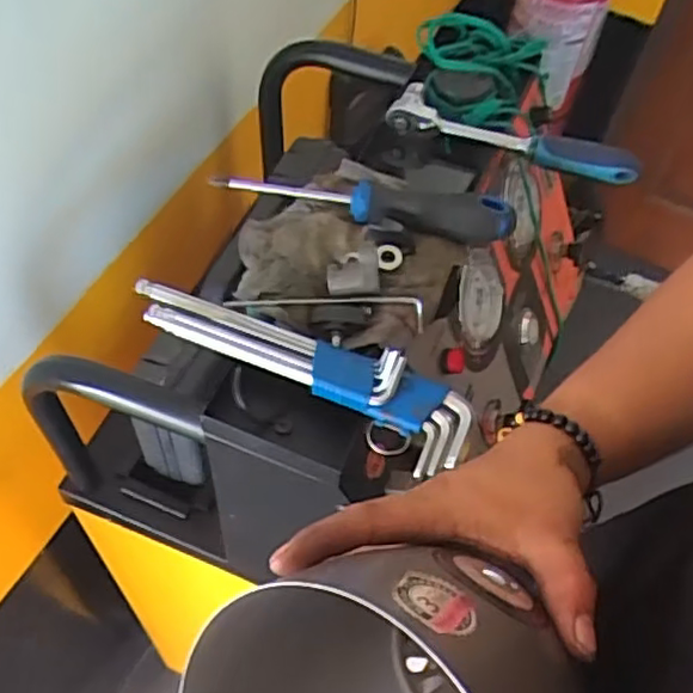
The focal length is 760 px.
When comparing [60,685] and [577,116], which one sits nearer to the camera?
[60,685]

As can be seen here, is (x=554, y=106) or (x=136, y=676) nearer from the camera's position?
(x=136, y=676)

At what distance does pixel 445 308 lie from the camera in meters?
0.525

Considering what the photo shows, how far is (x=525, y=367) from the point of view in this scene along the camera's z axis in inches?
27.52

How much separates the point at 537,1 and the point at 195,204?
78.4 centimetres

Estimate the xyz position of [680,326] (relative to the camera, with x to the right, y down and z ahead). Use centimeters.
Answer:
(16.9, -0.8, 39.5)

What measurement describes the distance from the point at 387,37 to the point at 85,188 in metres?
0.805

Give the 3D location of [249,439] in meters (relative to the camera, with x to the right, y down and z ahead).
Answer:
(-0.057, 0.055, 0.441)

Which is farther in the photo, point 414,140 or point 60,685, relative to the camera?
point 60,685

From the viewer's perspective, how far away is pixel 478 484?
0.352 meters

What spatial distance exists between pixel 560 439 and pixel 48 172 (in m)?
0.485

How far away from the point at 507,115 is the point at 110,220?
371 millimetres

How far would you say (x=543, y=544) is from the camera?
0.326 meters

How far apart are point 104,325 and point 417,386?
0.352m

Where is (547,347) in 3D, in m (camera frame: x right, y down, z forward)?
(0.193, 0.004, 0.742)

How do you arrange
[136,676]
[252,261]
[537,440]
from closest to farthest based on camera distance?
[537,440], [252,261], [136,676]

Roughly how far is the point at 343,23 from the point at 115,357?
0.524 m

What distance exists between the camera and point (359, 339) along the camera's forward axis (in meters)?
0.474

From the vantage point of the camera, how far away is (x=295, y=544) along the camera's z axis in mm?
315

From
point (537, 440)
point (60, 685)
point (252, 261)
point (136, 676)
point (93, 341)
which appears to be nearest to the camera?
point (537, 440)

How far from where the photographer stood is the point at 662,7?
1454mm

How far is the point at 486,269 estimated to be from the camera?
0.596 m

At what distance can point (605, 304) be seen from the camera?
1.786 meters
